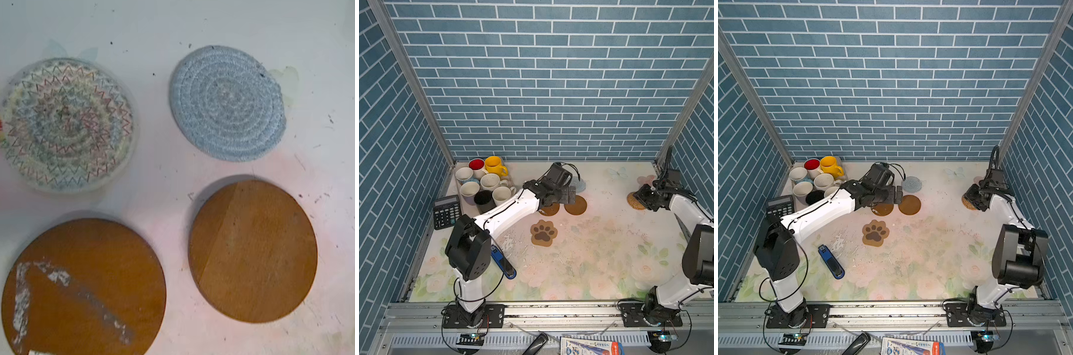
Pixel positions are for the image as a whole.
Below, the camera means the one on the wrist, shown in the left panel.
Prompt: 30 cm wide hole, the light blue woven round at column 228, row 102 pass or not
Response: Yes

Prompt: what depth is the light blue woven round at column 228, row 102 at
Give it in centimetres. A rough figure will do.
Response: 30 cm

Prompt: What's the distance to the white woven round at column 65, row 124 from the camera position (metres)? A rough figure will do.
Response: 0.27 m

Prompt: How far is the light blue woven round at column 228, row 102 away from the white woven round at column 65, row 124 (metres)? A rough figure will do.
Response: 0.14 m

